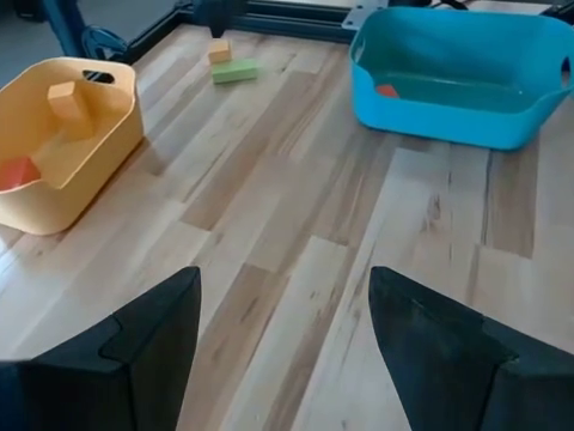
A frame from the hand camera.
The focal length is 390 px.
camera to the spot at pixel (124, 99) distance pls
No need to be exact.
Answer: 44 cm
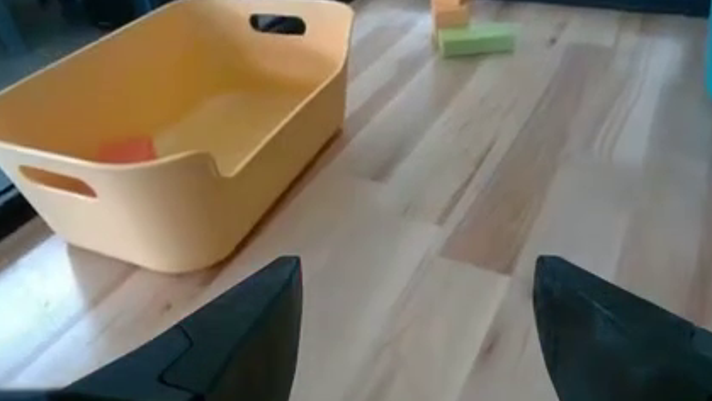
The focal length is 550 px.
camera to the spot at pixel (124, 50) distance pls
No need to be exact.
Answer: 36 cm
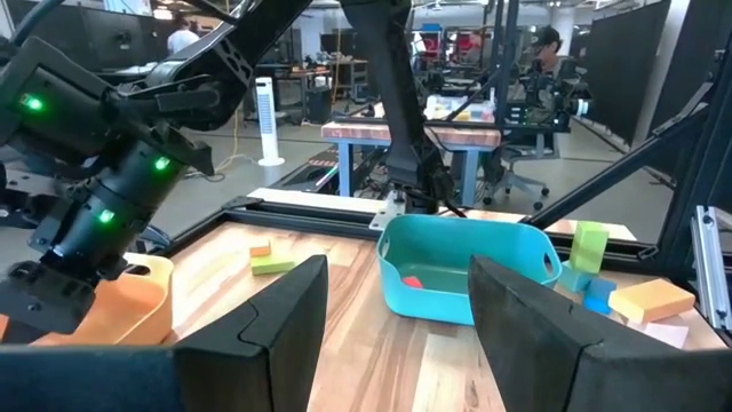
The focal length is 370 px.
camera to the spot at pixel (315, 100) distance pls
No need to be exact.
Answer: 493 cm
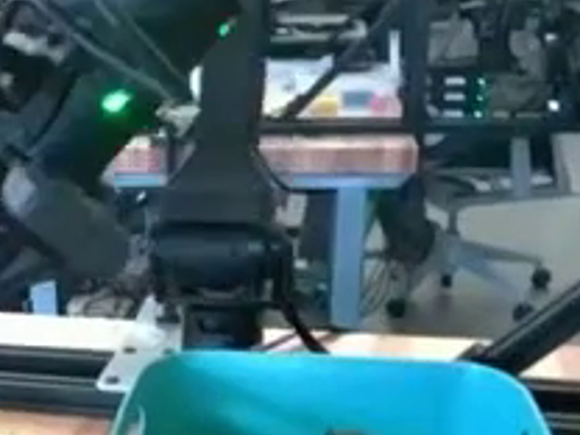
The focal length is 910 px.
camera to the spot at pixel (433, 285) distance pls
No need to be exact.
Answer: 338 cm
